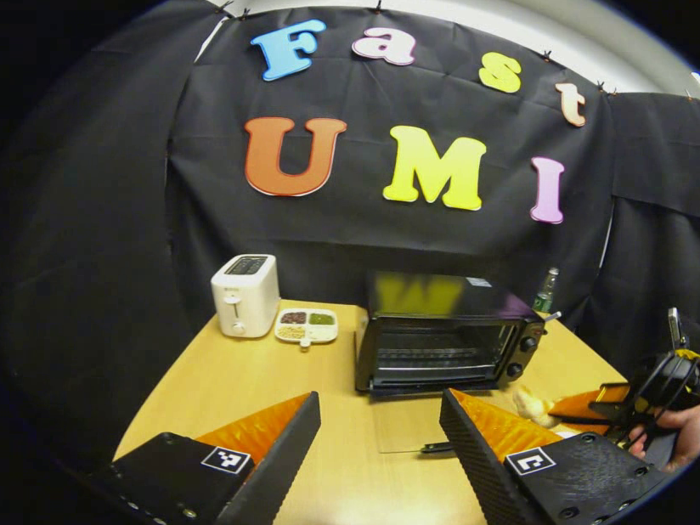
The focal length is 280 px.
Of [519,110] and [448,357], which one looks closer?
[448,357]

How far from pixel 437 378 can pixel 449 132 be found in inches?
31.29

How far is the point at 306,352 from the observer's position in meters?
0.52

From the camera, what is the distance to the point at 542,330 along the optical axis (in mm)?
366

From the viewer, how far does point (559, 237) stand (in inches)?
31.36

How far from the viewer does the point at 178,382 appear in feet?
1.20

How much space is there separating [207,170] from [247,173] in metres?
0.13

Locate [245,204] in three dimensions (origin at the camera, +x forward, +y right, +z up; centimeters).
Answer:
(75.0, -31.5, 19.8)

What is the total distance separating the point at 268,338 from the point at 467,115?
36.92 inches

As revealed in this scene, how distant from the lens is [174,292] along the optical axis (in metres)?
0.72

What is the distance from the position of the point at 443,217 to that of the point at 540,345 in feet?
1.70

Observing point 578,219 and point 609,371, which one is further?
point 578,219

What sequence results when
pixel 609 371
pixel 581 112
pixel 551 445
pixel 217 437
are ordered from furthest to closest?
pixel 581 112, pixel 609 371, pixel 217 437, pixel 551 445

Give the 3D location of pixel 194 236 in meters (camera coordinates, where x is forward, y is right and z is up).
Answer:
(0.748, -0.491, 0.099)

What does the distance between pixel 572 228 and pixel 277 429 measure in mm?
1135

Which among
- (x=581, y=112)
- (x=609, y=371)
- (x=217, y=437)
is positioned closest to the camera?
(x=217, y=437)

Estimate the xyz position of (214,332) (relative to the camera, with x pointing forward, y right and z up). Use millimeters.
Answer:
(546, -315, -172)

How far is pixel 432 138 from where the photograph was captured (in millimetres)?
739

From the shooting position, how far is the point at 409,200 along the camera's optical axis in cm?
79.4

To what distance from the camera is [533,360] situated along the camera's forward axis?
477 mm

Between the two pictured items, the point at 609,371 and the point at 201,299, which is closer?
the point at 609,371

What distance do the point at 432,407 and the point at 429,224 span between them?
1.992ft

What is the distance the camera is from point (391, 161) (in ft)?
2.49
